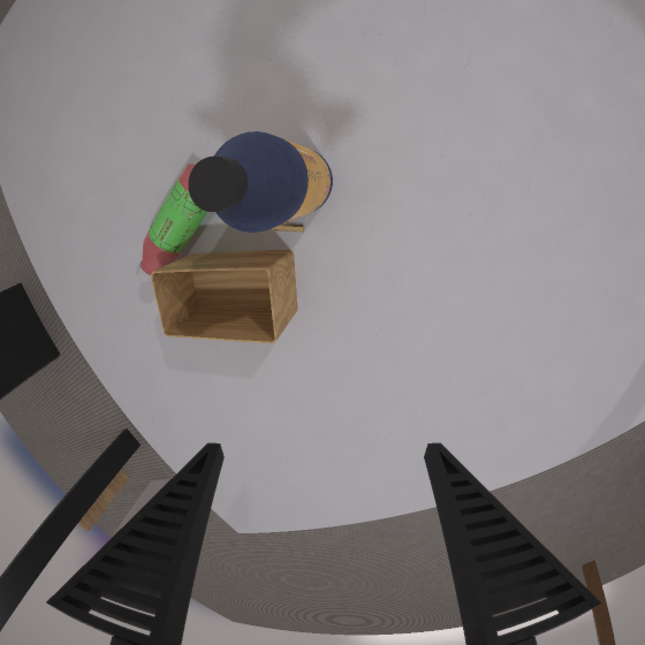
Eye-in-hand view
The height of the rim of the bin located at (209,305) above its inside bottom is 0.074m.
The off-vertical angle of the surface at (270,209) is 32 degrees.
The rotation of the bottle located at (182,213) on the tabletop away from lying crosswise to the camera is 48 degrees.
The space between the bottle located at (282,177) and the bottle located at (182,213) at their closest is 0.041m.
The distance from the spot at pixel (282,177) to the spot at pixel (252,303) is 0.209m.
